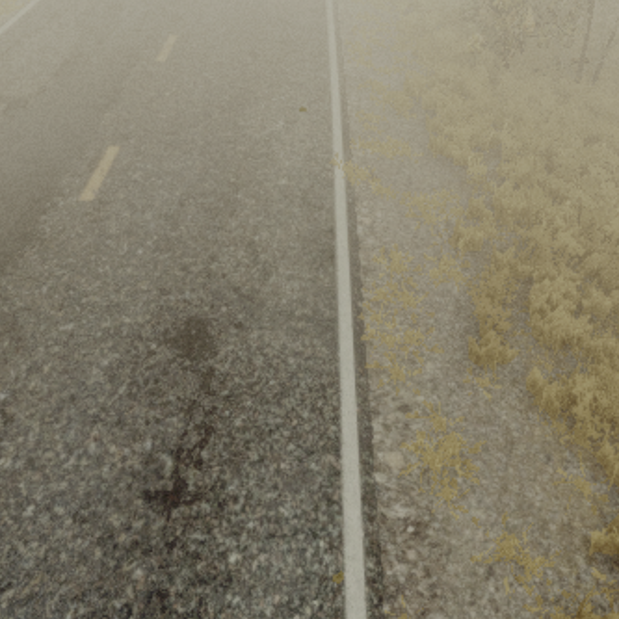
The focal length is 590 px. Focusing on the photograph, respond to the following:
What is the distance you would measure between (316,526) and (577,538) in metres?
2.48

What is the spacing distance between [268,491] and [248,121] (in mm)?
7004

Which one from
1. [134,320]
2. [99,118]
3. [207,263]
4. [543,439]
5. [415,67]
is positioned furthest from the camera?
[415,67]

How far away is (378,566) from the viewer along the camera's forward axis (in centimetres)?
556

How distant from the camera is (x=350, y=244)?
27.9 feet

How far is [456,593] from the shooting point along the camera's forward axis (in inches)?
215

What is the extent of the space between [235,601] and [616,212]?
780cm

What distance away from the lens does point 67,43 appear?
12615 millimetres

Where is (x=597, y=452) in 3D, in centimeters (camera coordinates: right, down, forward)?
(307, 149, 629)

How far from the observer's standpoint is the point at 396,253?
8.37 meters

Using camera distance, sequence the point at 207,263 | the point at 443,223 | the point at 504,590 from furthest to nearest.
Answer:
the point at 443,223, the point at 207,263, the point at 504,590

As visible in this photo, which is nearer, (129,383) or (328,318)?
(129,383)

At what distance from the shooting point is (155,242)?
8.15 m

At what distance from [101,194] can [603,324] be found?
7296 mm

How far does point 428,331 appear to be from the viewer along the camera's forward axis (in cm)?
747

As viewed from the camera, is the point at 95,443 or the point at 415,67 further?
the point at 415,67

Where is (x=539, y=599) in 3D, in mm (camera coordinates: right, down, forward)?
(2011, 2449, 5361)

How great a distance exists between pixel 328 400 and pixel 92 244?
3.81 metres

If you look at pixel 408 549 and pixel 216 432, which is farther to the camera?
pixel 216 432

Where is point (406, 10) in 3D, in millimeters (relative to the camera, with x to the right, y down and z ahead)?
(2880, -8971, 16476)

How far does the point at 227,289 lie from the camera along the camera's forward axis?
7634 millimetres

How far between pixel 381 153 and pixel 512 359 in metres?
4.85

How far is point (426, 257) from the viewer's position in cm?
851
